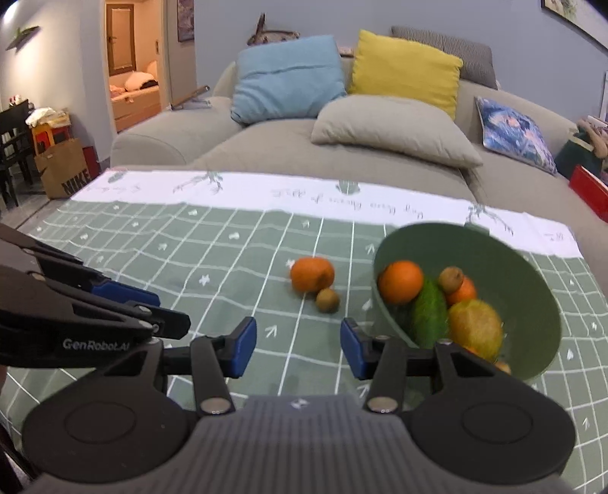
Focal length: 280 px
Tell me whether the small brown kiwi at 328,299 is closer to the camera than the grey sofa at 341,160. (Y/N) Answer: Y
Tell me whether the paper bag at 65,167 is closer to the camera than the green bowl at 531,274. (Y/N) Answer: N
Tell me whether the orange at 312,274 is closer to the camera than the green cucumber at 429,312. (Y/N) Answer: N
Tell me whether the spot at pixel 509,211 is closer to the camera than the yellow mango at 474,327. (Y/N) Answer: N
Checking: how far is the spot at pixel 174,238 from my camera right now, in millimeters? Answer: Close to 387 mm.
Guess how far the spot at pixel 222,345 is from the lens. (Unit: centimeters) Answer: Approximately 10.1 cm.
